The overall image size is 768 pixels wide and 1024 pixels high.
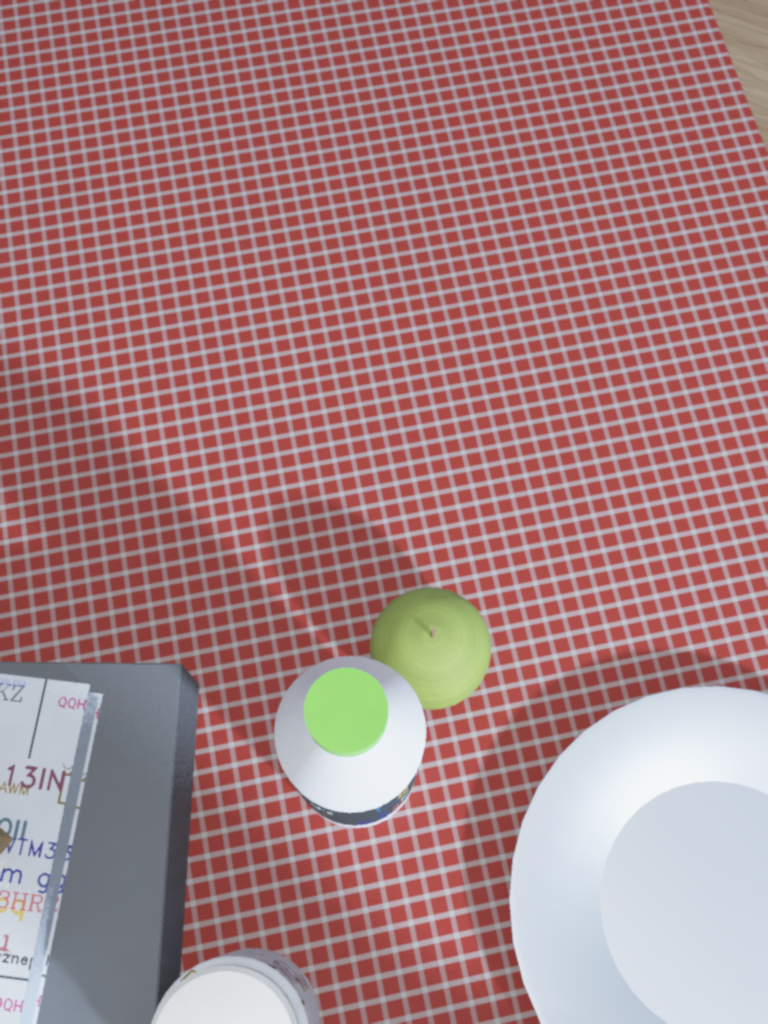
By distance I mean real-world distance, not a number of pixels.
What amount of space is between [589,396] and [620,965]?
0.969ft

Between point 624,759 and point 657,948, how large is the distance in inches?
3.45

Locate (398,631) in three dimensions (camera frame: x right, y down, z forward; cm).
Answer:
(0.7, 5.6, 52.0)

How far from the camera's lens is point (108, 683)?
1.666ft

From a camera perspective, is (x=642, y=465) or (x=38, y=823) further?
(x=642, y=465)

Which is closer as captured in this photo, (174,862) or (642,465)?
(174,862)

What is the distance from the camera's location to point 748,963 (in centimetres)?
51.6

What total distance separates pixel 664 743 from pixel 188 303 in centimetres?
35.6

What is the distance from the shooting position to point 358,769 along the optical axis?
0.410 m

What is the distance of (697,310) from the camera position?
636 millimetres

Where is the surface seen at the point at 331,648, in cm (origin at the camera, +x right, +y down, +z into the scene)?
(-2.7, 7.1, 57.0)

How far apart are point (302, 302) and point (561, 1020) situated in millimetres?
399

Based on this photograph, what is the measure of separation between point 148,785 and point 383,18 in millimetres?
499

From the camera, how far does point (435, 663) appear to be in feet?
1.685

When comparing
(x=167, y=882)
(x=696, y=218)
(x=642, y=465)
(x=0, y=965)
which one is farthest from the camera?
(x=696, y=218)

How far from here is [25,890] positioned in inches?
17.89

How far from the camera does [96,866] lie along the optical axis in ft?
1.579

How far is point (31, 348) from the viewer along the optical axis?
62.7cm

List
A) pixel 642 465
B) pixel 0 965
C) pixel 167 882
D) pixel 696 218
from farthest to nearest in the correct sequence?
pixel 696 218
pixel 642 465
pixel 167 882
pixel 0 965

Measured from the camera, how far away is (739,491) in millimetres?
599

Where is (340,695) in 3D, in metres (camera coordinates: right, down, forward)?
(-0.015, 0.065, 0.391)

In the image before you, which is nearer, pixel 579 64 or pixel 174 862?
pixel 174 862

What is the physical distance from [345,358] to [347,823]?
25.8 centimetres
